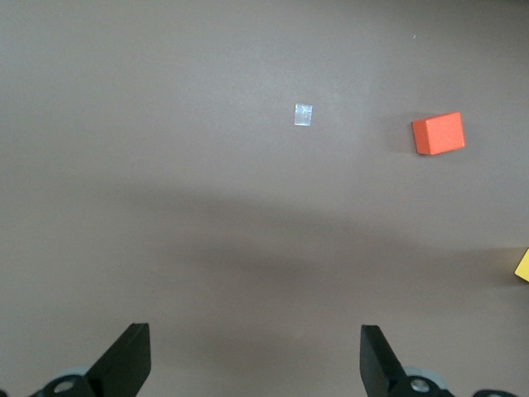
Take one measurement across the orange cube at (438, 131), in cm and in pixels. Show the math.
True size ≈ 5.0 cm
Edge pixels: (435, 116), (442, 151)
Size in pixels = √((442 - 435)² + (151 - 116)²) = 36 px
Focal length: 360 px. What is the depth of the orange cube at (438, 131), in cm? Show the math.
Distance = focal length · true size / size in pixels = 360 · 5.0 / 36 = 50.0 cm
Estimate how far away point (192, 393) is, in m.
0.596
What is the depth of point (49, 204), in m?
0.537
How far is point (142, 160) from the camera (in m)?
0.531
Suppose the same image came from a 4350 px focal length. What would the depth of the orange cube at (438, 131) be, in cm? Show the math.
Distance = focal length · true size / size in pixels = 4350 · 5.0 / 36 = 604.2 cm
